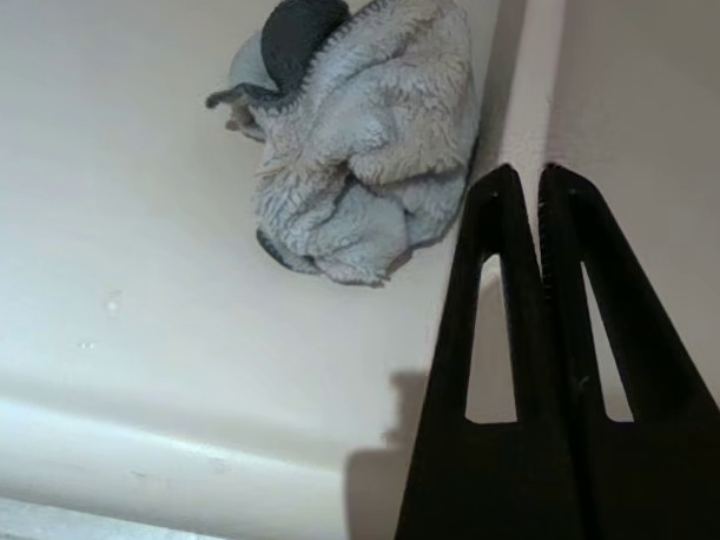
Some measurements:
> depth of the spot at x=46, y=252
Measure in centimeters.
About 30.3cm.
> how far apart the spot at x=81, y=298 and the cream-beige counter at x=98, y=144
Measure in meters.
About 0.064m.
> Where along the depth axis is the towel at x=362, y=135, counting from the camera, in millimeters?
About 246mm.
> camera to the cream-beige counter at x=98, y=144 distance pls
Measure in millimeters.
About 319mm.
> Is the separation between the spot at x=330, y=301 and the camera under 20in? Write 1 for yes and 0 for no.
1
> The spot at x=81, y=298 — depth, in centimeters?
About 29.8cm.
